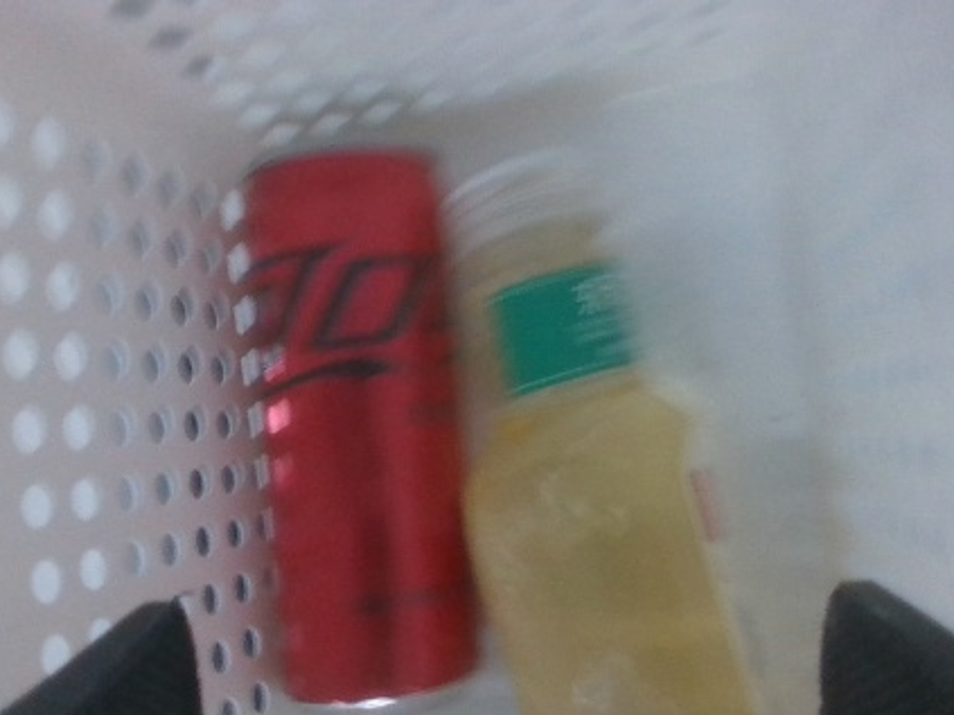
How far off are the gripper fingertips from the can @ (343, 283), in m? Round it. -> Approx. 0.16 meters
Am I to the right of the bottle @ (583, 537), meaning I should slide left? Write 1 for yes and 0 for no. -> 0
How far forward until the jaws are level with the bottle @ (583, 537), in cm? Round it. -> Approx. 10 centimeters
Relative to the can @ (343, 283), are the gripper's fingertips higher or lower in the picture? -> Lower
